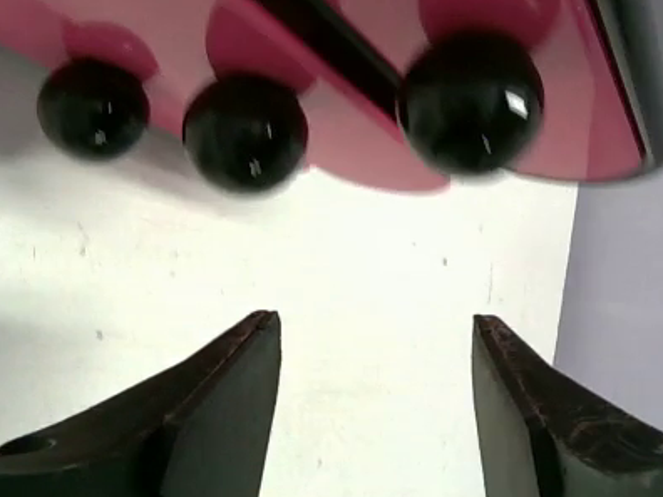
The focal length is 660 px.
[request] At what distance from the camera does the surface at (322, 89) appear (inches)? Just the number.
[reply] 6.4
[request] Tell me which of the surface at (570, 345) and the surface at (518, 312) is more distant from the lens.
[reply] surface at (570, 345)
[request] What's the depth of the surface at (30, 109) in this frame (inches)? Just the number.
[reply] 8.7
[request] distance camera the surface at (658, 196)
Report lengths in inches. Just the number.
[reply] 32.4
